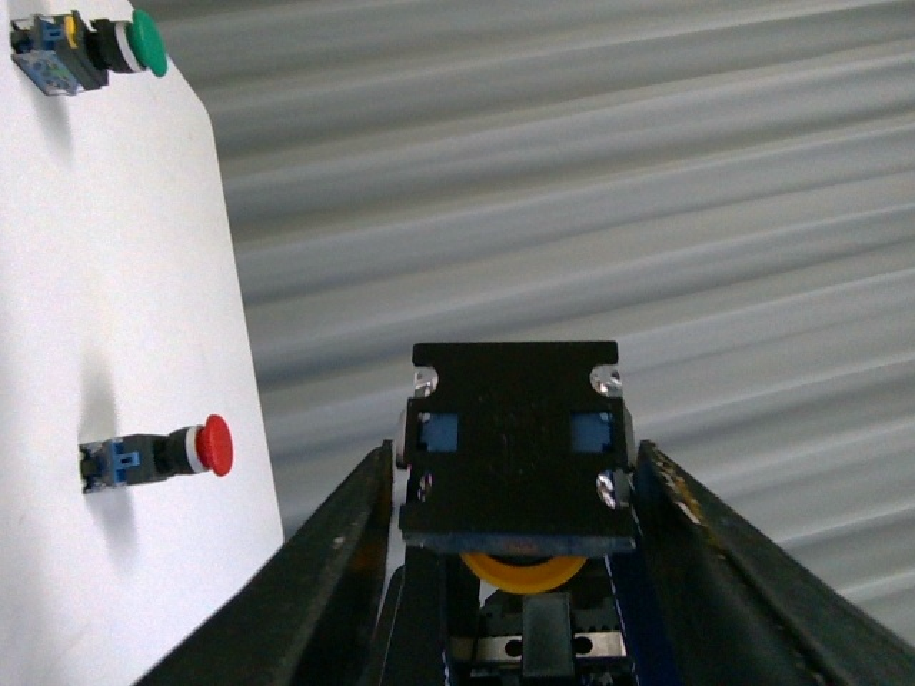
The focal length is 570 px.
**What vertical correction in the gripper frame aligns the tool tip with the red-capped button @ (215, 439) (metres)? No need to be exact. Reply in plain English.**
The gripper's vertical error to the red-capped button @ (215, 439), expressed in its own frame, is 0.15 m down.

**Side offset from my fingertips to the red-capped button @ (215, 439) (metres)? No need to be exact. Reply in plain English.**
The horizontal offset in the image from the tool tip to the red-capped button @ (215, 439) is 0.15 m to the left.

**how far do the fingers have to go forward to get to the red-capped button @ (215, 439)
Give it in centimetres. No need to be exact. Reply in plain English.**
In the gripper's forward direction, the gap from the tips to the red-capped button @ (215, 439) measures 19 cm.

